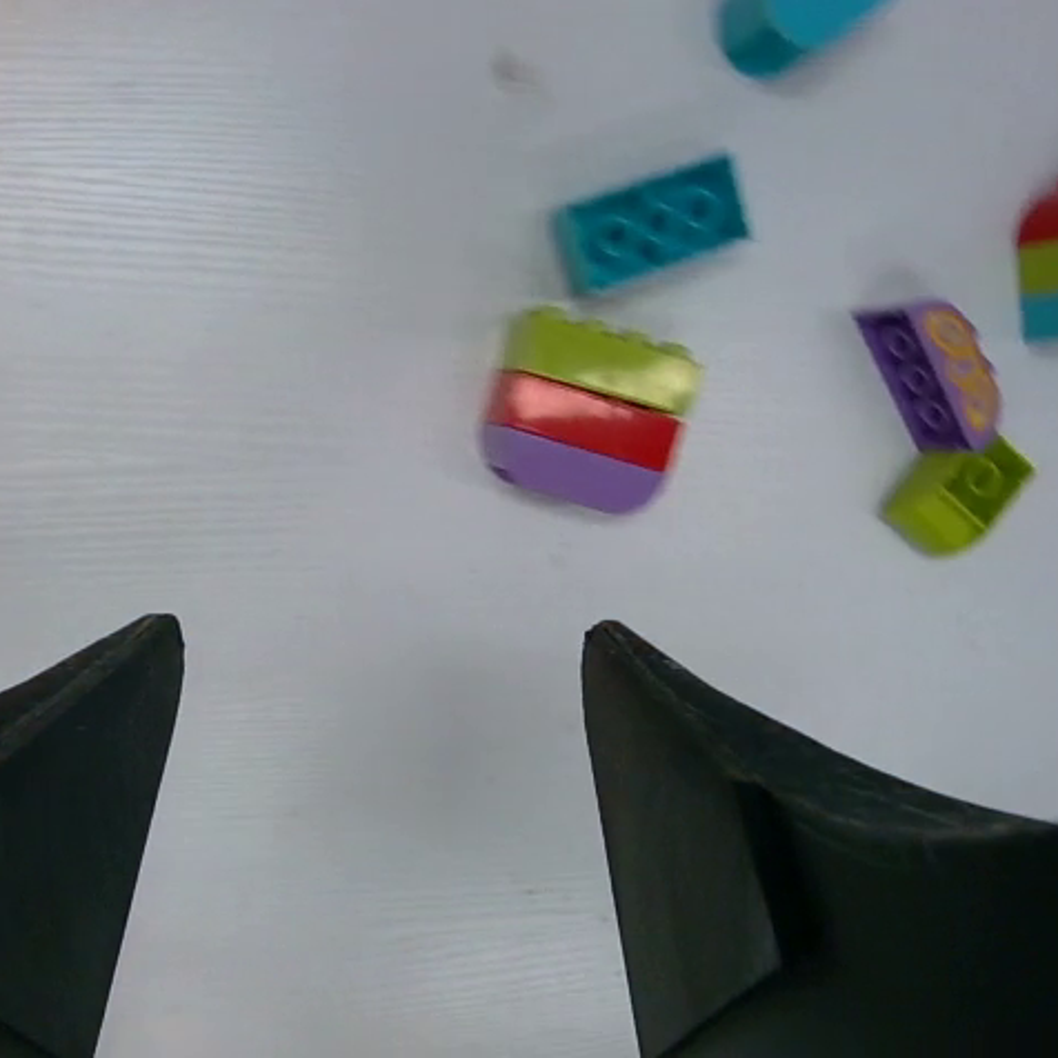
**If the purple lego near x=936, y=370 and the rounded teal lego near x=767, y=30 were packed into a tray keeping their left-to-right order from the photo, which end would the rounded teal lego near x=767, y=30 go in, left or right?**
Left

**Moving the purple lego near x=936, y=370 which way, left or right, would make it more off-centre in the picture?**
Right

**Compared with the left side of the image, does the right side show less or more of the lime-green brick near x=952, y=496?**
More

**Does a tool sliding straight from the rounded teal lego near x=767, y=30 to the lime-green brick near x=952, y=496 move toward the image's left edge?**
No

